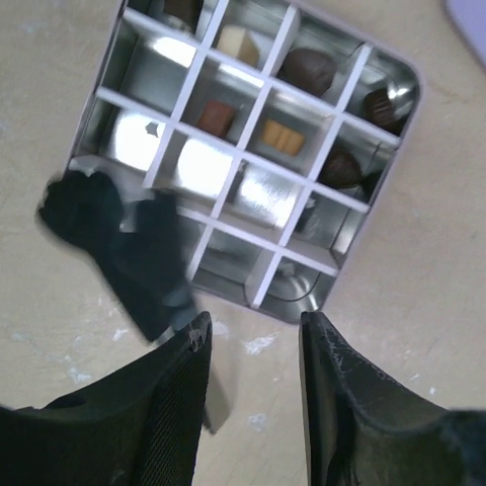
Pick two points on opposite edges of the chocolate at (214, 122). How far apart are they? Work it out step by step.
True size ≈ 2.0 cm
Opposite edges: (209, 133), (224, 103)
Apparent size = √((224 - 209)² + (133 - 103)²) = 34 px
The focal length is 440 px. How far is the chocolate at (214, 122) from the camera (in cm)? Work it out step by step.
Distance = focal length · true size / apparent size = 440 · 2.0 / 34 = 25.9 cm
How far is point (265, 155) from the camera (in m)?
0.303
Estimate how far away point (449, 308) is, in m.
0.356
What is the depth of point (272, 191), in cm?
31.6
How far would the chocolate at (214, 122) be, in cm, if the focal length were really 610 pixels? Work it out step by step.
Distance = focal length · true size / apparent size = 610 · 2.0 / 34 = 35.9 cm
